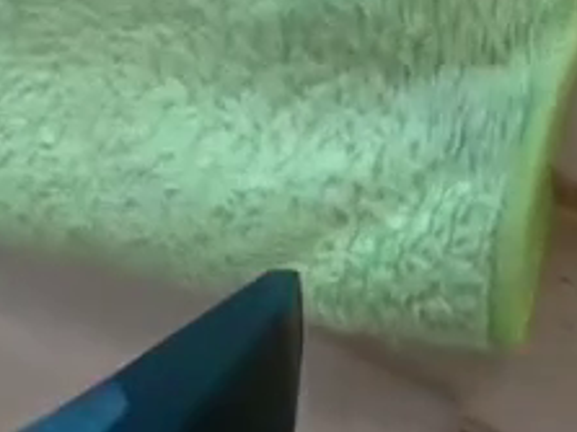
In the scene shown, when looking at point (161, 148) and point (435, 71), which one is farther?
point (161, 148)

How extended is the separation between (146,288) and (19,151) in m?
0.043

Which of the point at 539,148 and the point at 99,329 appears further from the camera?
the point at 99,329

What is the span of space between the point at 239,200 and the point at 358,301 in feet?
0.107

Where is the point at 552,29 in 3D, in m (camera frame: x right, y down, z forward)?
(0.047, -0.033, 0.144)

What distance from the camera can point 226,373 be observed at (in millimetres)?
77

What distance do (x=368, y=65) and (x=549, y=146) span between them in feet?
0.125

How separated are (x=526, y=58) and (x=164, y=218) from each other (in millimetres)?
80

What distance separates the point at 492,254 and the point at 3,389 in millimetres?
115

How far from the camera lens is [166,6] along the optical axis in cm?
17.5

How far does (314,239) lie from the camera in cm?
16.3

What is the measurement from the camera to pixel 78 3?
0.184 m

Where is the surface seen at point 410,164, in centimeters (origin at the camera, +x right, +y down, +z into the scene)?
(2.3, -1.0, 15.4)

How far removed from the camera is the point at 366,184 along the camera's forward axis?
158 mm

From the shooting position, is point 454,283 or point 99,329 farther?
point 99,329

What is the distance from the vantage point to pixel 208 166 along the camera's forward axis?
173mm

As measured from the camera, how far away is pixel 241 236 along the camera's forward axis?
17.0 cm

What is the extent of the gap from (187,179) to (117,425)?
110mm

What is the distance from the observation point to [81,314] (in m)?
0.187

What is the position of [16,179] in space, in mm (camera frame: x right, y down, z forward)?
(-58, -8, 192)

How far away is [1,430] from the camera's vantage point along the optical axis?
0.197 m
